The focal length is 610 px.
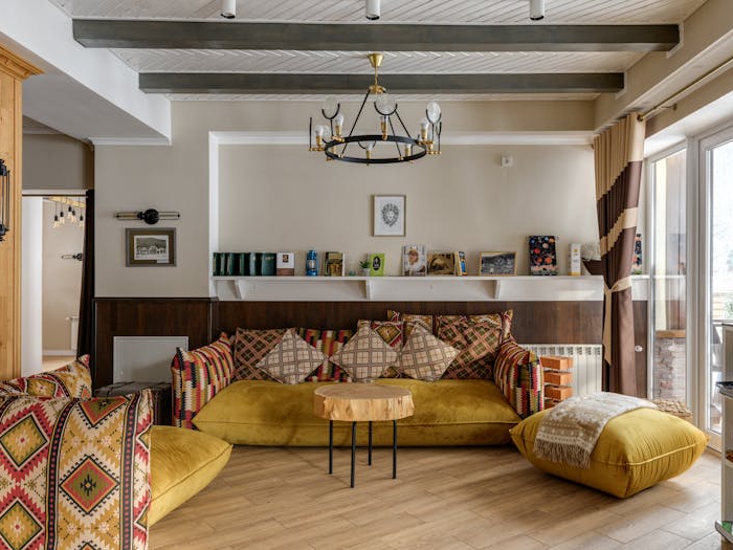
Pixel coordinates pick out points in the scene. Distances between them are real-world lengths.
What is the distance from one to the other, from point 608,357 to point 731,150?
5.93 feet

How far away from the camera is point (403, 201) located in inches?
223

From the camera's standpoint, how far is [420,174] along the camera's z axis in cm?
568

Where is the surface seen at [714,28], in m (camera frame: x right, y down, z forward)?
(1.89, -1.33, 3.30)

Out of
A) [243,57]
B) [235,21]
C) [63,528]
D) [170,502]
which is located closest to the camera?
[63,528]

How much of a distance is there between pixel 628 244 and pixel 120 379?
4445mm

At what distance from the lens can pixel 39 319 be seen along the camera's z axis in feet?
22.7

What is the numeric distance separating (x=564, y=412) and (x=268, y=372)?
243 centimetres

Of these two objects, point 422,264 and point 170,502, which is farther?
point 422,264

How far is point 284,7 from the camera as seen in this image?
11.7 feet

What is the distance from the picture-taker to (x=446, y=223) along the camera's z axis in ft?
18.6

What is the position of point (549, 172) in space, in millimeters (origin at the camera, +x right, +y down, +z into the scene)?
(1693, -951, 5660)

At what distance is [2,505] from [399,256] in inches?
151

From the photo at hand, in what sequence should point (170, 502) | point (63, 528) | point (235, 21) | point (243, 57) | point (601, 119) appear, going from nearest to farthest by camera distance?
point (63, 528)
point (170, 502)
point (235, 21)
point (243, 57)
point (601, 119)

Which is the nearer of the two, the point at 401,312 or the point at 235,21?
the point at 235,21

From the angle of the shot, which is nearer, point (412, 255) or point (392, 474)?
point (392, 474)

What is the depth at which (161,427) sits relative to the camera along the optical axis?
3754 millimetres

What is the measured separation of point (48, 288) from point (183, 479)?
8.59m

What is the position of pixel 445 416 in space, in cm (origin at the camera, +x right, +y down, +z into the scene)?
(58, 103, 448)

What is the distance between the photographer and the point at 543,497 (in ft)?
11.7

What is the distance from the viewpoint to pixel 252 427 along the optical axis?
4546mm

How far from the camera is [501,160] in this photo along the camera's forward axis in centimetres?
567

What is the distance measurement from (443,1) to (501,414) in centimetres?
283
